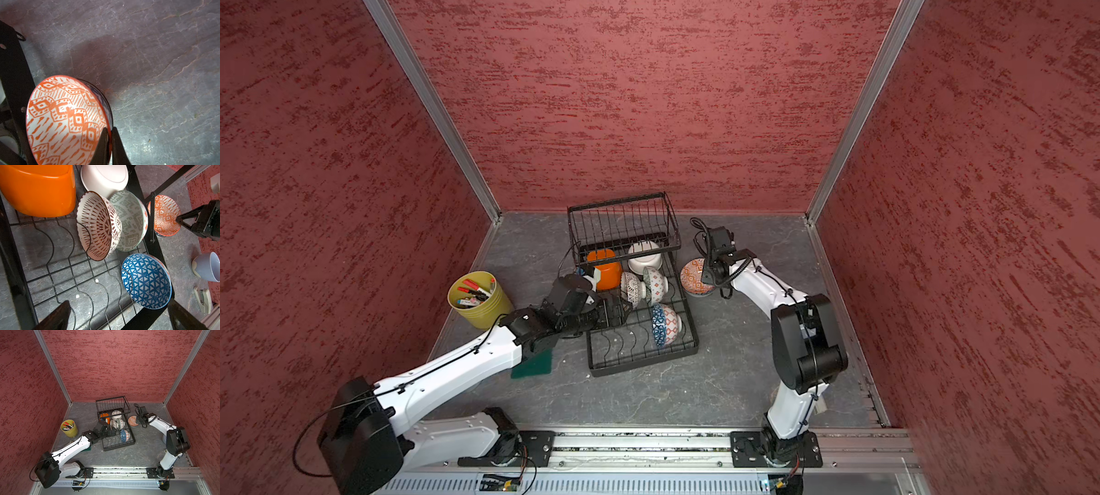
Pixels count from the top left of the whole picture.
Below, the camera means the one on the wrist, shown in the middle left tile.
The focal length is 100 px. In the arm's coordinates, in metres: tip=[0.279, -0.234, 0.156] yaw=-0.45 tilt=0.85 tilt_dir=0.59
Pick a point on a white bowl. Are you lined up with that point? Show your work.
White bowl: at (104, 177)
Going straight down, the gripper lands at: (84, 288)
Gap right in the picture ≈ 0.005 m
Gap up in the picture ≈ 0.206 m
Picture right, in the arm's axes = (cos(yaw), sin(yaw)) = (cos(-0.45), sin(-0.45)) = (0.900, -0.435)
Picture up, in the arm's axes = (-sin(yaw), cos(yaw)) = (0.435, 0.900)
Move = gap right × picture right + gap up × picture up = 0.005 × (0.900, -0.435) + 0.206 × (0.435, 0.900) = (0.094, 0.183) m
New position = tip + move = (0.279, -0.234) + (0.094, 0.183) = (0.373, -0.051) m
Length of the move = √(0.094² + 0.183²) = 0.206 m
Lined up (within 0.02 m)? 0.206 ≥ 0.02, so no
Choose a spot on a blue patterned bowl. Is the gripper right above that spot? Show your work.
Blue patterned bowl: at (145, 281)
Going straight down, the gripper lands at: (84, 288)
Gap right in the picture ≈ 0.128 m
Gap up in the picture ≈ 0.010 m
Picture right, in the arm's axes = (cos(yaw), sin(yaw)) = (cos(-0.45), sin(-0.45)) = (0.900, -0.435)
Picture up, in the arm's axes = (-sin(yaw), cos(yaw)) = (0.435, 0.900)
Move = gap right × picture right + gap up × picture up = 0.128 × (0.900, -0.435) + 0.010 × (0.435, 0.900) = (0.120, -0.047) m
New position = tip + move = (0.279, -0.234) + (0.120, -0.047) = (0.399, -0.281) m
Length of the move = √(0.120² + (-0.047)²) = 0.129 m
Lined up (within 0.02 m)? 0.129 ≥ 0.02, so no
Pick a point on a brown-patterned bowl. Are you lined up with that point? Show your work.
Brown-patterned bowl: at (96, 225)
Going straight down, the gripper lands at: (84, 288)
Gap right in the picture ≈ 0.010 m
Gap up in the picture ≈ 0.128 m
Picture right, in the arm's axes = (cos(yaw), sin(yaw)) = (cos(-0.45), sin(-0.45)) = (0.900, -0.435)
Picture up, in the arm's axes = (-sin(yaw), cos(yaw)) = (0.435, 0.900)
Move = gap right × picture right + gap up × picture up = 0.010 × (0.900, -0.435) + 0.128 × (0.435, 0.900) = (0.065, 0.111) m
New position = tip + move = (0.279, -0.234) + (0.065, 0.111) = (0.344, -0.123) m
Length of the move = √(0.065² + 0.111²) = 0.129 m
Lined up (within 0.02 m)? 0.129 ≥ 0.02, so no
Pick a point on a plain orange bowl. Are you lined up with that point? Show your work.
Plain orange bowl: at (37, 188)
Going straight down, the gripper lands at: (84, 288)
Gap right in the picture ≈ -0.089 m
Gap up in the picture ≈ 0.129 m
Picture right, in the arm's axes = (cos(yaw), sin(yaw)) = (cos(-0.45), sin(-0.45)) = (0.900, -0.435)
Picture up, in the arm's axes = (-sin(yaw), cos(yaw)) = (0.435, 0.900)
Move = gap right × picture right + gap up × picture up = -0.089 × (0.900, -0.435) + 0.129 × (0.435, 0.900) = (-0.024, 0.155) m
New position = tip + move = (0.279, -0.234) + (-0.024, 0.155) = (0.255, -0.079) m
Length of the move = √((-0.024)² + 0.155²) = 0.157 m
Lined up (within 0.02 m)? 0.157 ≥ 0.02, so no
